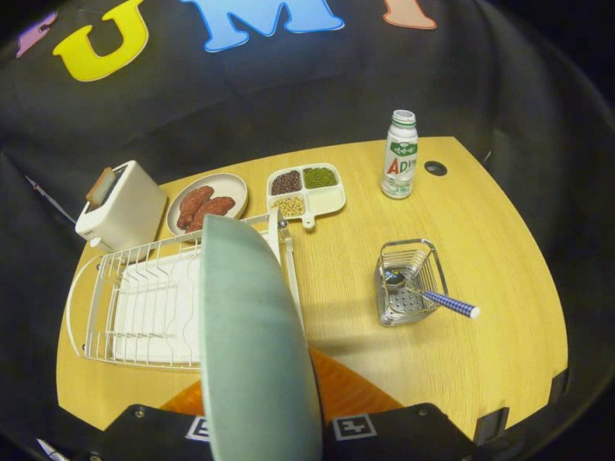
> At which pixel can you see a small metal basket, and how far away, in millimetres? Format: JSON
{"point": [410, 282], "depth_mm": 353}
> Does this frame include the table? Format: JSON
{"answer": true}
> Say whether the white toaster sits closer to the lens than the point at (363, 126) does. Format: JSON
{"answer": true}
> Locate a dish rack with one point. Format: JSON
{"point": [139, 305]}
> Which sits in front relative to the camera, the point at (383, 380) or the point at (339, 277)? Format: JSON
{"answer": "point at (383, 380)"}
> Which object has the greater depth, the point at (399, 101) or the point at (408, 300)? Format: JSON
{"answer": "point at (399, 101)"}
